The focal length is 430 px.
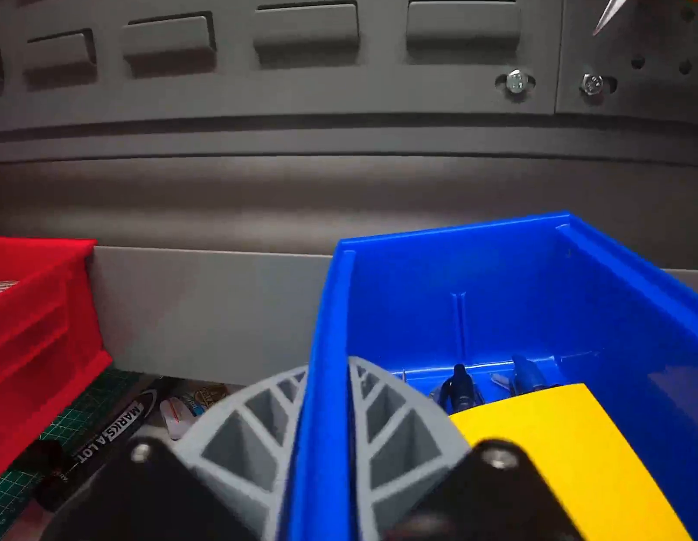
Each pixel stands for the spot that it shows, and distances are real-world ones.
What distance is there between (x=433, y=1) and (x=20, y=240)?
10.26 inches

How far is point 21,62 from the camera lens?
0.21m

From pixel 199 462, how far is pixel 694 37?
260mm

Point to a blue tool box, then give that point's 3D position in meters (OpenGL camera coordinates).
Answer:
(612, 309), at (0.095, -0.014, -0.149)

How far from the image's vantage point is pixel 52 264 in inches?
7.50

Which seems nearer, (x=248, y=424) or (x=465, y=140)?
(x=248, y=424)

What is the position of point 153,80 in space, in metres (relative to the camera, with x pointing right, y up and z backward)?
(-0.104, 0.102, -0.209)

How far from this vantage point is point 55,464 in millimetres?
251

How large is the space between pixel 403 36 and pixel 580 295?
0.457 feet

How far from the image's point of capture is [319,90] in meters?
0.20

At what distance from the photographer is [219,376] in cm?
24.0

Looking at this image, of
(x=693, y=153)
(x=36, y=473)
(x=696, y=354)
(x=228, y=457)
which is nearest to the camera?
(x=228, y=457)

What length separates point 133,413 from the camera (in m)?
0.30

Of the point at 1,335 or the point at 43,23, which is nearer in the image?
the point at 1,335

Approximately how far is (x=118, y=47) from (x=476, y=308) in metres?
0.23

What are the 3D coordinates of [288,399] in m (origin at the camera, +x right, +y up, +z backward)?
(-0.013, -0.029, -0.093)

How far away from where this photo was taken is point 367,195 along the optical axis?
0.31 m

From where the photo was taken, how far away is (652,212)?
236mm
